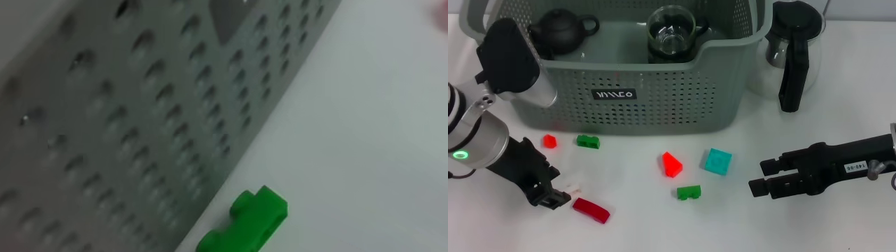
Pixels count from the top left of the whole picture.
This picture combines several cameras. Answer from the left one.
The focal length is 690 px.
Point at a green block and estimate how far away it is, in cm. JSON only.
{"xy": [239, 237], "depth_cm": 20.7}
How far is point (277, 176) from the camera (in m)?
0.23
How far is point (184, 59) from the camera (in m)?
0.13
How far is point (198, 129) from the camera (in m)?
0.16
